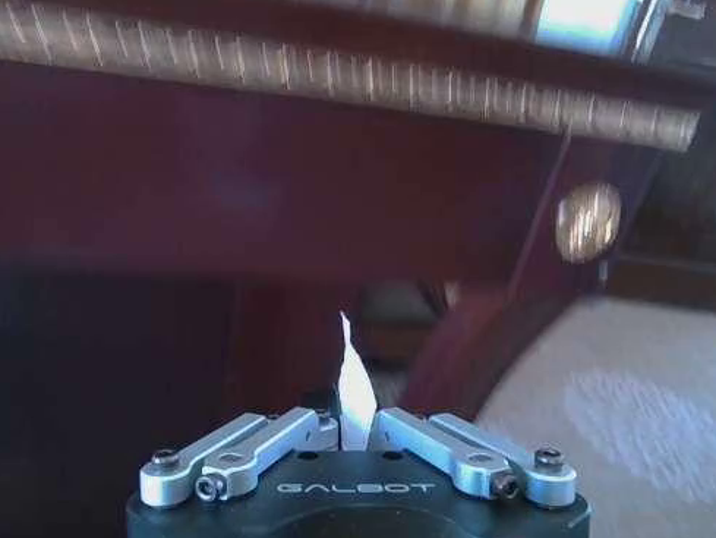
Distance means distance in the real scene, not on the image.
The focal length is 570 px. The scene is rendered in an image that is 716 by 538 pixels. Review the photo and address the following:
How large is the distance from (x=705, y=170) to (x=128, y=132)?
2.059 m

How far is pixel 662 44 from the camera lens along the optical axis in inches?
67.49

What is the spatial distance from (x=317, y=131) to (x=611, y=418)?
1376mm

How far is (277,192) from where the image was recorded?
0.305 metres

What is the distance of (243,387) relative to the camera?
88.2 centimetres

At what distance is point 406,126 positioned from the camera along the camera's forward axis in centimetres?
30.5

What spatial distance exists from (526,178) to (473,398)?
8.74 inches

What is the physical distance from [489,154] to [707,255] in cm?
206.5

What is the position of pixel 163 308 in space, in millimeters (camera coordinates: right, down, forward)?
(-271, 55, 780)

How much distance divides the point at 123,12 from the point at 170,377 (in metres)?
0.675

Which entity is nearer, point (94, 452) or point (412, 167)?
point (412, 167)

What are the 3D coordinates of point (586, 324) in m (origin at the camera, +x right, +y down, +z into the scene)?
(0.714, 0.175, 1.862)

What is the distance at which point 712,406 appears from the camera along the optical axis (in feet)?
5.189

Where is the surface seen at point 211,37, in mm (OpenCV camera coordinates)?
(-67, -107, 258)

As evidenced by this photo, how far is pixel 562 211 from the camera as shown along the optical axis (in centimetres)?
36.2

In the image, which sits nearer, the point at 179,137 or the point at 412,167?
the point at 179,137

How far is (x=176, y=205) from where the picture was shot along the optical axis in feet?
0.963

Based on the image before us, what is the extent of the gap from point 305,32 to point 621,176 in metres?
0.213

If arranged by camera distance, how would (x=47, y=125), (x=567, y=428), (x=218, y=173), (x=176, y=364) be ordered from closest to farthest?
1. (x=47, y=125)
2. (x=218, y=173)
3. (x=176, y=364)
4. (x=567, y=428)

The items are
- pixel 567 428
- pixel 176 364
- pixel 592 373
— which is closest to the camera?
pixel 176 364

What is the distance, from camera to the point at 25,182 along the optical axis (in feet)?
0.874

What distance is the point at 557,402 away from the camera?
4.741 ft
